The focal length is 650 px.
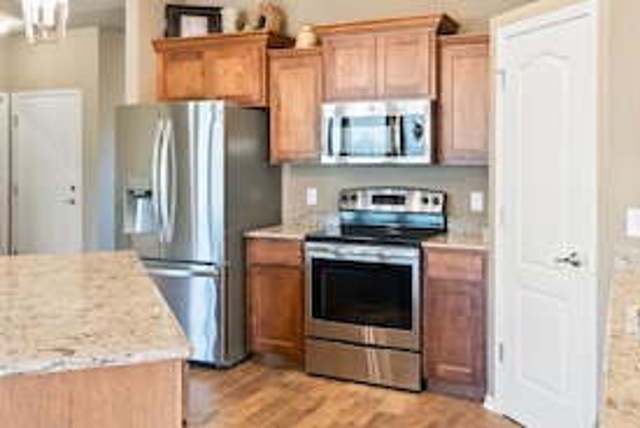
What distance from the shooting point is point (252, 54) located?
14.4ft

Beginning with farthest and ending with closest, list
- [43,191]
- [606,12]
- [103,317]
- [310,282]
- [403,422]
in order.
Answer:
1. [43,191]
2. [310,282]
3. [403,422]
4. [606,12]
5. [103,317]

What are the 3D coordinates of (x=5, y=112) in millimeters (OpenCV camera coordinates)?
(-3243, -1058, 6507)

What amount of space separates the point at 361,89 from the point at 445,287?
133cm

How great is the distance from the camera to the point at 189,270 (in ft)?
14.0

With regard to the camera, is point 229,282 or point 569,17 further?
point 229,282

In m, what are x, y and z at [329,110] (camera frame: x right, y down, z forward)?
(0.06, -0.69, 4.20)

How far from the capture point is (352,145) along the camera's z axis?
417cm

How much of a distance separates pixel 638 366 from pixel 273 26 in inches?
138

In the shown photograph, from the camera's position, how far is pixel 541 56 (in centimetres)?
314

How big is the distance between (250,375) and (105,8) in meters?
3.32

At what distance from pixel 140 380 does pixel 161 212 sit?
279 cm

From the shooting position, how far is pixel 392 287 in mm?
3900

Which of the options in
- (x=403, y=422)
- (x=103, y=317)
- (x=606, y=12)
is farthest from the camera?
(x=403, y=422)

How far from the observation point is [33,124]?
6.41 m

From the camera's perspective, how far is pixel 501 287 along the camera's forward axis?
3.51 meters

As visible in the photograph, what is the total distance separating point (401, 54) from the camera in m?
3.99

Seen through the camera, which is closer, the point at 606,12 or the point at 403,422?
the point at 606,12

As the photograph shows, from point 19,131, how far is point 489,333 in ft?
16.8

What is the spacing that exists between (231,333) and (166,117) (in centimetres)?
149

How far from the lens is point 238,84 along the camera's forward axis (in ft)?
14.5

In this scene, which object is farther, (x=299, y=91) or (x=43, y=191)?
(x=43, y=191)

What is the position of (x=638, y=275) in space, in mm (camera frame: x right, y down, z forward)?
(1269, 234, 2668)
